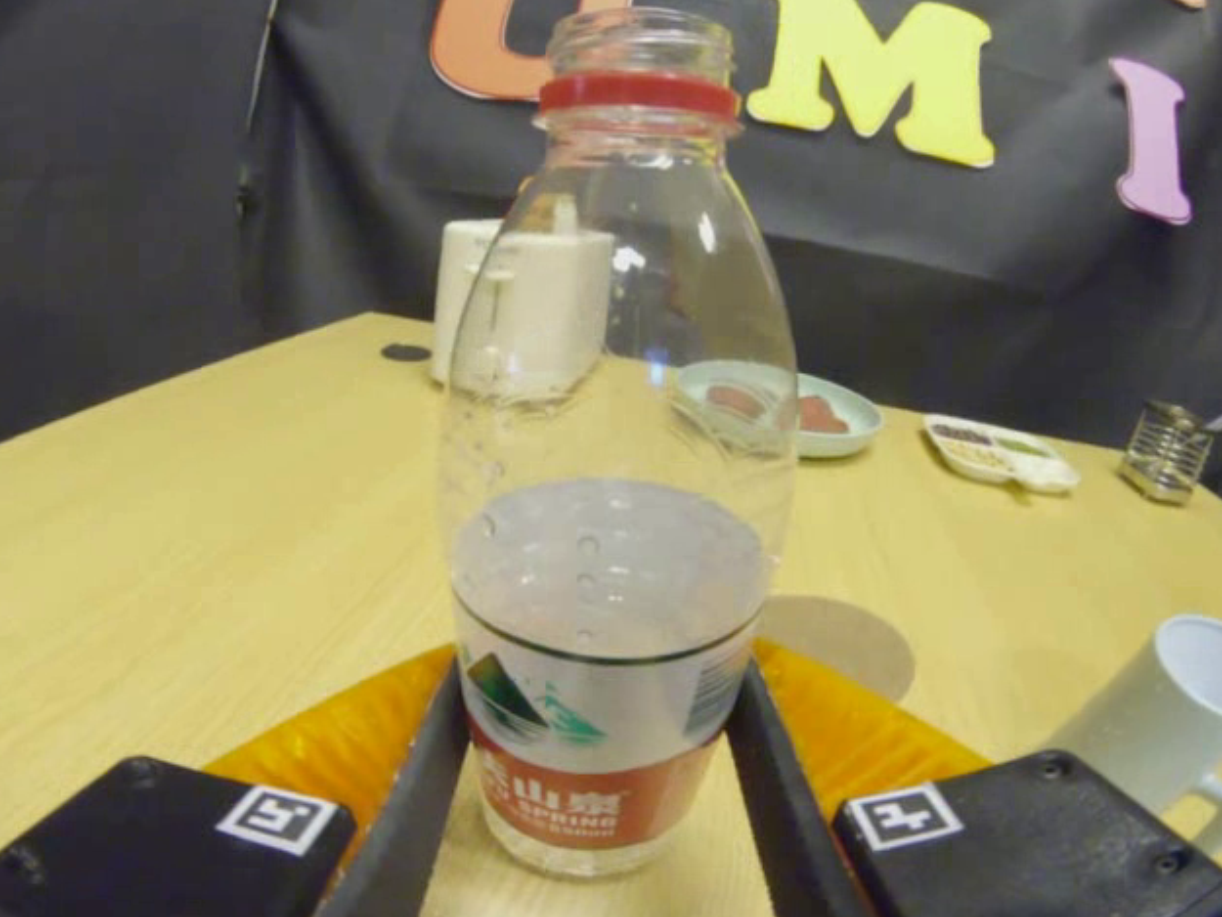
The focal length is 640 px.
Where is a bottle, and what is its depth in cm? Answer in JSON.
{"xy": [611, 464], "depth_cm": 9.0}
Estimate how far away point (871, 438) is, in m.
0.485
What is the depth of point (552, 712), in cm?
10.2
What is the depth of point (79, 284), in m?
0.587
